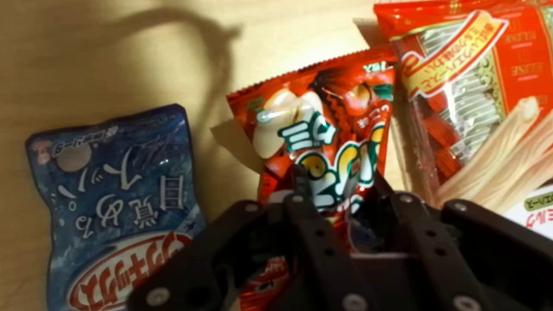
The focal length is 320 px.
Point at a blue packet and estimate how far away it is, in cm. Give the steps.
Location: (121, 195)
Endpoints: (50, 223), (196, 200)
Span in pixels = √((196 − 50)² + (223 − 200)²) = 148 px
True span ≈ 7.3 cm
Depth = focal length × true span ÷ span in pixels = 320 × 7.3 ÷ 148 = 15.8 cm
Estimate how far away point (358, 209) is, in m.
0.150
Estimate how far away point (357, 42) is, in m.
0.191
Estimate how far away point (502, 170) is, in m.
0.170
